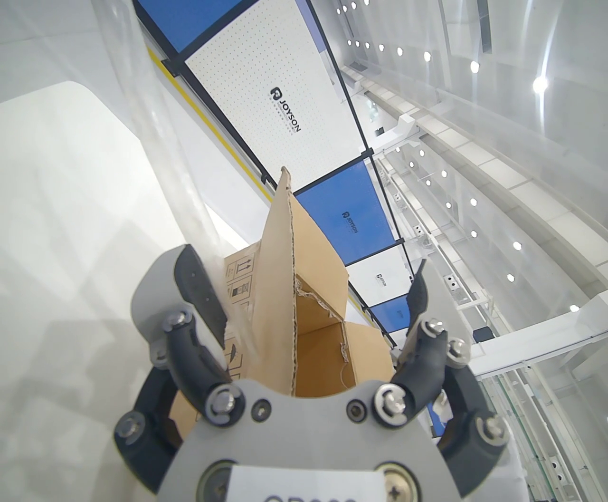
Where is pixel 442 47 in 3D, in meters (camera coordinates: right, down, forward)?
(4.127, -6.390, 6.627)

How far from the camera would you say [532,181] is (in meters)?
5.93

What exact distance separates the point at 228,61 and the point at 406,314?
4824 millimetres

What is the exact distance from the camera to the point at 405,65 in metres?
8.56

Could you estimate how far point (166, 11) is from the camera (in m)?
1.43

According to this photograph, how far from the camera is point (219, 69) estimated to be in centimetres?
170.1

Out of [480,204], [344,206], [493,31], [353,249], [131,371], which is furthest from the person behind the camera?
[480,204]

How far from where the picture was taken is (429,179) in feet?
29.83

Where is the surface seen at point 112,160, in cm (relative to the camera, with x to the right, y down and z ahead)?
(-30.4, -13.8, 33.1)

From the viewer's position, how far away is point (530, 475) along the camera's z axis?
485.2 cm

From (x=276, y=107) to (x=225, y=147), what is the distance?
22.08 inches

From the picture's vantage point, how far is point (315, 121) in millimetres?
2023

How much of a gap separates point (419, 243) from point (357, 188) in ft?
21.77

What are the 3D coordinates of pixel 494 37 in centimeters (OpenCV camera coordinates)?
(468.1, -546.3, 510.6)

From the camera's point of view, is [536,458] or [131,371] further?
[536,458]

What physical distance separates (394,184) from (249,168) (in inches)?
321.68

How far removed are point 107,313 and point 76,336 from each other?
3.8 centimetres

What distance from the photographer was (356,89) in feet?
32.14

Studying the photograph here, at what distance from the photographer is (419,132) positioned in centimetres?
851.3

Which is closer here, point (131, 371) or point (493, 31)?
point (131, 371)

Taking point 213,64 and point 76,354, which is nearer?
point 76,354

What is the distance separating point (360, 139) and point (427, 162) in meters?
8.31

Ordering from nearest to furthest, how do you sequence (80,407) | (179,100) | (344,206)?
1. (80,407)
2. (179,100)
3. (344,206)
